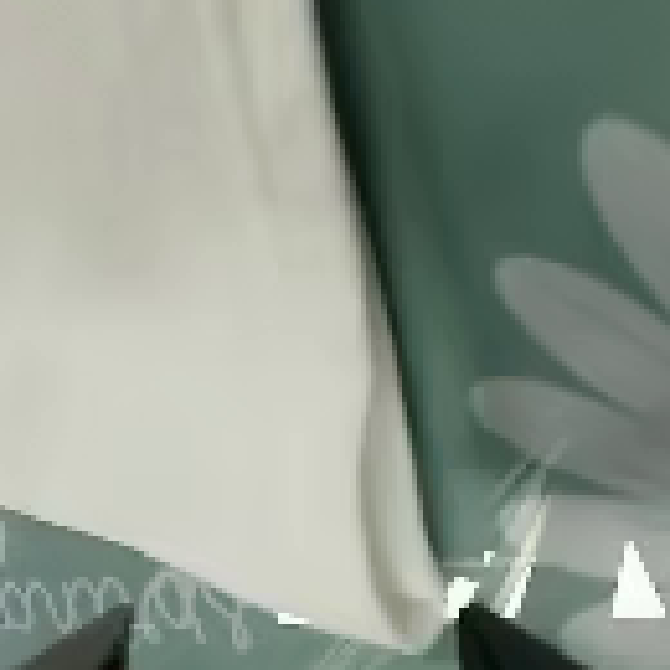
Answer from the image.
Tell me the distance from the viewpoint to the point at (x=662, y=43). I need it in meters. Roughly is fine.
Its depth is about 0.14 m.
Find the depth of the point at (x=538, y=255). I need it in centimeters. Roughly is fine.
Estimated at 16 cm.
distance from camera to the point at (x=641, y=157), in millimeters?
Around 147 mm.
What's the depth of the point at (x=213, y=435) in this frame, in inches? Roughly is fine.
I'd say 9 in.
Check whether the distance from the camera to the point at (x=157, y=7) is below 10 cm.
No.
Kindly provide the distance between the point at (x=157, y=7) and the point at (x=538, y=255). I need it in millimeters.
Close to 68 mm.
